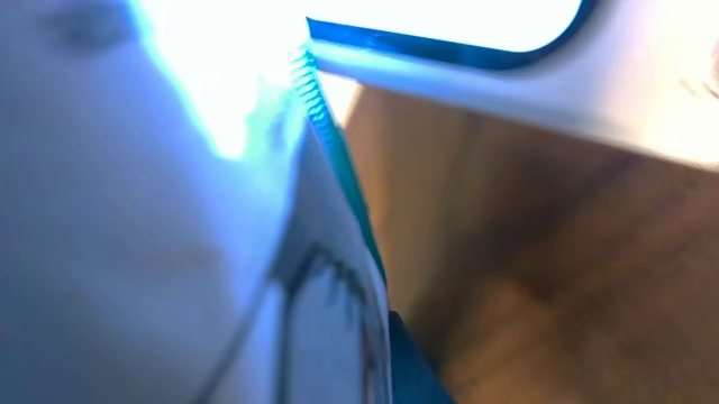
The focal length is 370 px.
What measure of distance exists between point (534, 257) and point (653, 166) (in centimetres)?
5.0

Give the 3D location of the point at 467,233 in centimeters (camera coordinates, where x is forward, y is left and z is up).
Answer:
(16.5, -4.8, -1.4)

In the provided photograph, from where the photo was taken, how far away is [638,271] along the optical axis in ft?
0.382

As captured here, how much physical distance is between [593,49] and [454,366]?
0.481ft

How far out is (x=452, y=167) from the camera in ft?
0.561

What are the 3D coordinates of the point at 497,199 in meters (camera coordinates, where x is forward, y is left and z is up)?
(0.154, -0.057, 0.001)

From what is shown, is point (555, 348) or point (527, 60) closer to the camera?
point (527, 60)

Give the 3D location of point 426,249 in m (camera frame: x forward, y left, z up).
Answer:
(0.183, -0.032, -0.024)

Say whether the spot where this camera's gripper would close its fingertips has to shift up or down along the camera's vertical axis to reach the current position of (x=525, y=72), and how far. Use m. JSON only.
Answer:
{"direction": "up", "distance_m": 0.061}

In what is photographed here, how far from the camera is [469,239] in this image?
0.164m

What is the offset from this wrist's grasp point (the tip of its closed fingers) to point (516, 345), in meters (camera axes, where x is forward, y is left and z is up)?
(0.052, -0.064, -0.025)

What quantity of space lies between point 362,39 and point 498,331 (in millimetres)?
128

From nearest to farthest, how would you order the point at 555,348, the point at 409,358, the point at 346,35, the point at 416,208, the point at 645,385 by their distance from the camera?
the point at 409,358
the point at 346,35
the point at 645,385
the point at 555,348
the point at 416,208

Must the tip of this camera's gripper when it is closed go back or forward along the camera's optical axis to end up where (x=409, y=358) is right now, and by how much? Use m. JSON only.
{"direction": "back", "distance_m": 0.027}

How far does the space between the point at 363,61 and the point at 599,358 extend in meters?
0.126

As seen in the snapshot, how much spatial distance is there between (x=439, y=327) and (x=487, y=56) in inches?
5.32

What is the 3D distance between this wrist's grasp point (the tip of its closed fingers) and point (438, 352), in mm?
99

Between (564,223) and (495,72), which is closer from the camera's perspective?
(495,72)

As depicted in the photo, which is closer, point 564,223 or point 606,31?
point 606,31

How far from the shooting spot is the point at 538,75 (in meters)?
0.076

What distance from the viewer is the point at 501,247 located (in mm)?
153

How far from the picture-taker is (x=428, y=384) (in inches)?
2.37

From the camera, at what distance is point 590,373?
0.127 metres

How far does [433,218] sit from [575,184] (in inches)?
2.62

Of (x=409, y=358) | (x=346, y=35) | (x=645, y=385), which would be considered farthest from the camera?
(x=645, y=385)

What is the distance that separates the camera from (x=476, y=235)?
161mm

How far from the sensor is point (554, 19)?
0.072 m
